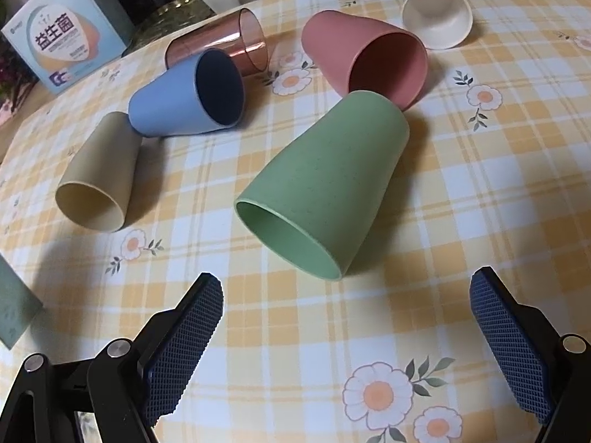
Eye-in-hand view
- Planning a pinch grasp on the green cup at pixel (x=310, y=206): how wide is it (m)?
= 0.061
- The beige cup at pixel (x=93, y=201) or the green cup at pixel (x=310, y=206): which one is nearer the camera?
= green cup
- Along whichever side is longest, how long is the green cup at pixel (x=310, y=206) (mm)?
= 121
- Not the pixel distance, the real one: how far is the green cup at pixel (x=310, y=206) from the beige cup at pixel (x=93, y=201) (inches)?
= 9.9
